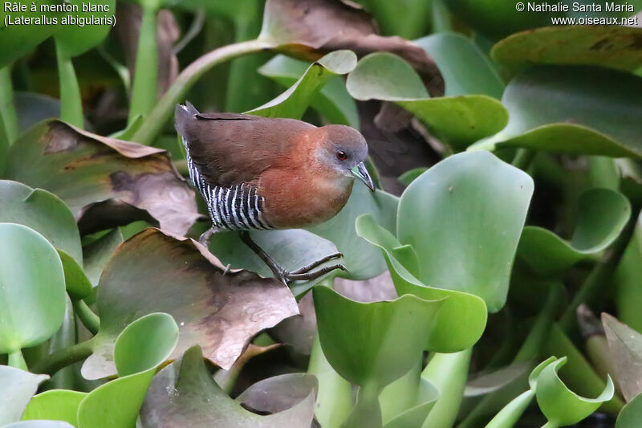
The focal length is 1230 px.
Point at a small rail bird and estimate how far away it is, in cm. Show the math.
Position in the image: (271, 175)
Edges: (186, 149), (374, 189)
Apparent size = √((374 − 186)² + (189 − 149)²) = 192 px
Real size ≈ 13.6 cm
Distance from the camera = focal length × real size / apparent size = 1230 × 13.6 / 192 = 87.1 cm
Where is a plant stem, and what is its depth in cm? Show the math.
Position in the image: (188, 83)
Edges: (132, 137), (257, 39)
Apparent size = √((257 − 132)² + (137 − 39)²) = 159 px
Real size ≈ 12.3 cm
Distance from the camera = focal length × real size / apparent size = 1230 × 12.3 / 159 = 95.2 cm
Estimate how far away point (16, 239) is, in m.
0.711
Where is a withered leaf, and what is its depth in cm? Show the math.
Position in the image: (184, 299)
Edges: (98, 294), (295, 305)
Apparent size = √((295 − 98)² + (305 − 294)²) = 197 px
Real size ≈ 12.0 cm
Distance from the camera = focal length × real size / apparent size = 1230 × 12.0 / 197 = 74.9 cm
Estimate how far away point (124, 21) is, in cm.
106.6
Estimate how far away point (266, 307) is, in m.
0.737
